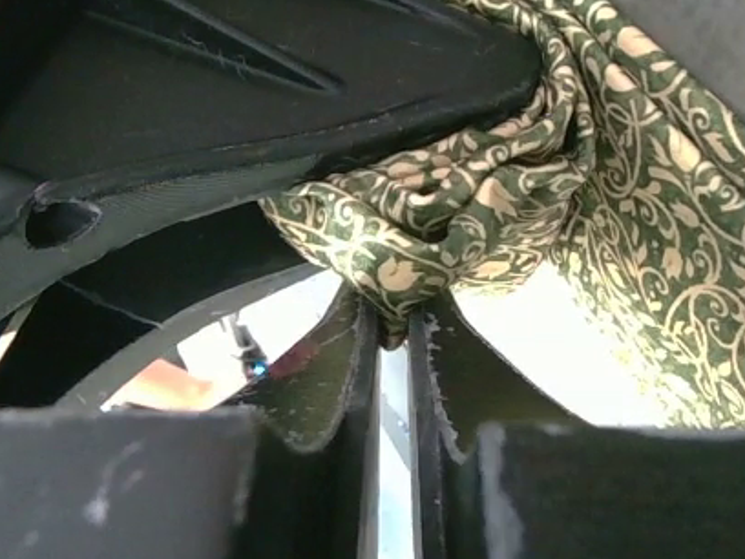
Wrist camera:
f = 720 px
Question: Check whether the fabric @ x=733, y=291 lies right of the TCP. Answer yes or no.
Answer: Yes.

